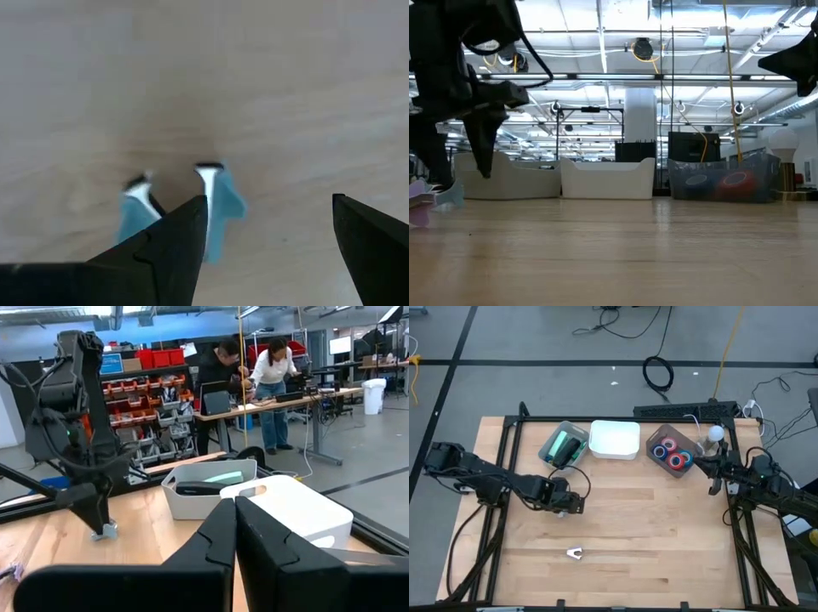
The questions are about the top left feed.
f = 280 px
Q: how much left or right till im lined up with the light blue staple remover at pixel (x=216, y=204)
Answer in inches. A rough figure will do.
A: left 1 in
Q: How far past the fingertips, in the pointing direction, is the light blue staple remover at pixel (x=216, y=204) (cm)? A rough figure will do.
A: 2 cm
